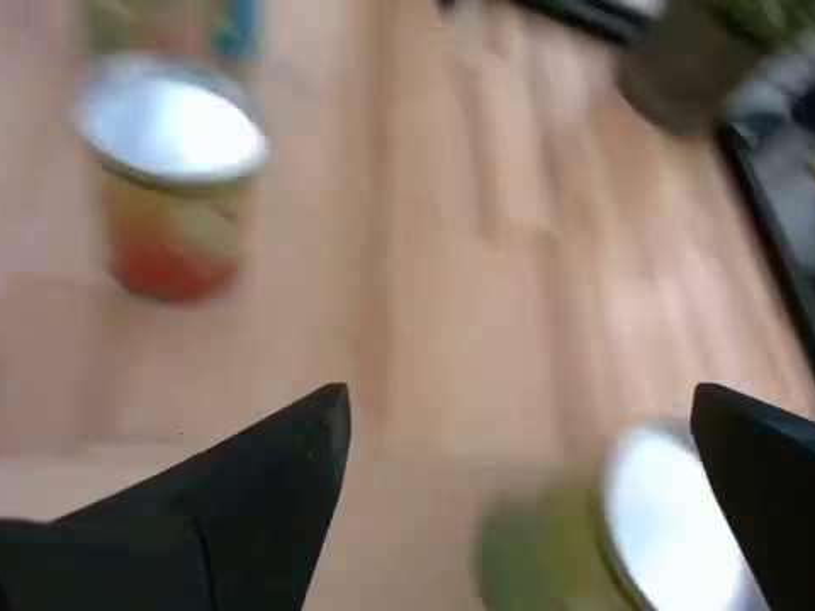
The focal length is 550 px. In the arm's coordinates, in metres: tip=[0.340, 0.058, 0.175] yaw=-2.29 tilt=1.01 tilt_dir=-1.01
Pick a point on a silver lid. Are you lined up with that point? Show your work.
Silver lid: at (163, 116)
Going straight down, the gripper lands at: (357, 538)
Error right in the picture ≈ -0.110 m
Error up in the picture ≈ 0.141 m
Picture right, in the arm's axes = (cos(yaw), sin(yaw)) = (cos(-2.29), sin(-2.29)) = (-0.659, -0.752)
Picture up, in the arm's axes = (-sin(yaw), cos(yaw)) = (0.752, -0.659)
Move = error right * picture right + error up * picture up = -0.110 * (-0.659, -0.752) + 0.141 * (0.752, -0.659) = (0.179, -0.010) m
Target = tip + move = (0.340, 0.058) + (0.179, -0.010) = (0.519, 0.048) m
Distance to move = sqrt(0.179^2 + (-0.010)^2) = 0.179 m
Lined up (within 0.02 m)? 0.179 >= 0.02, so no
